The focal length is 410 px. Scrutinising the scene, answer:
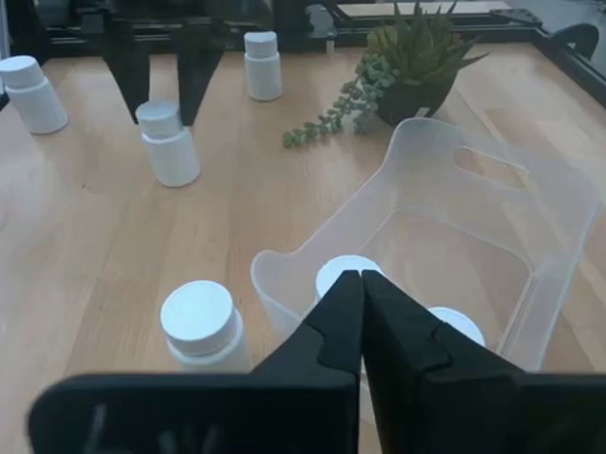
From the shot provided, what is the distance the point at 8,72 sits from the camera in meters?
0.408

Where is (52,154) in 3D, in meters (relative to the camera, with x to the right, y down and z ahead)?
(-0.254, -0.074, 0.429)

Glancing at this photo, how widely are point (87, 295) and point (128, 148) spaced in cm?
18.8

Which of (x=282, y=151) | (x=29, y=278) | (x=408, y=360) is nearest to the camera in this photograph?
(x=408, y=360)

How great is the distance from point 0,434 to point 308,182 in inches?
10.90

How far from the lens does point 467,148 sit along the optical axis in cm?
30.5

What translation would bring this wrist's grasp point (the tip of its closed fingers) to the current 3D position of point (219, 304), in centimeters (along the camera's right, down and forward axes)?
(-5.8, 2.1, 10.2)

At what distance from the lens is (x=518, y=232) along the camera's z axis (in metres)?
0.330

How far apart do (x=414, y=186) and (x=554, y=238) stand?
121mm

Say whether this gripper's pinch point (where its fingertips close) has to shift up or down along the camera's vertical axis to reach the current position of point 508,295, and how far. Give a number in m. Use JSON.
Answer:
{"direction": "down", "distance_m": 0.031}

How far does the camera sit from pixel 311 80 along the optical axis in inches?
20.89

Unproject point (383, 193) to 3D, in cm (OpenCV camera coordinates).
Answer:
(6.8, -2.8, 34.5)

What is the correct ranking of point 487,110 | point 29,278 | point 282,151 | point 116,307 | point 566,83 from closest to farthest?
point 116,307, point 29,278, point 282,151, point 487,110, point 566,83

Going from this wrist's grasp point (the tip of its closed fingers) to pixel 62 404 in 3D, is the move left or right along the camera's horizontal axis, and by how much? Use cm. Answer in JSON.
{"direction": "left", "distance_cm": 3.6}

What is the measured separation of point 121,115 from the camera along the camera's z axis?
479 mm

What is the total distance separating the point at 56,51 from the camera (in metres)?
0.594

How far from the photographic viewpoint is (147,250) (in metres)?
0.330

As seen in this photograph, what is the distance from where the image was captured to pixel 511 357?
0.830ft

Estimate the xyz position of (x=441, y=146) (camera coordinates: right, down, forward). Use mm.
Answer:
(109, -63, 317)

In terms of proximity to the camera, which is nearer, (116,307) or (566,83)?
(116,307)

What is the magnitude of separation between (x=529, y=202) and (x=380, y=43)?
0.691ft

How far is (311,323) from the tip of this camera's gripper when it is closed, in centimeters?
3.7

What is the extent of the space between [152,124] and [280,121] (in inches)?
6.29

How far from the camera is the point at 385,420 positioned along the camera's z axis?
0.080 m

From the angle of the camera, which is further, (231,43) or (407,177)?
(231,43)

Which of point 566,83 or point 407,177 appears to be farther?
point 566,83

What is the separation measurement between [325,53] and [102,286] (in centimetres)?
44.7
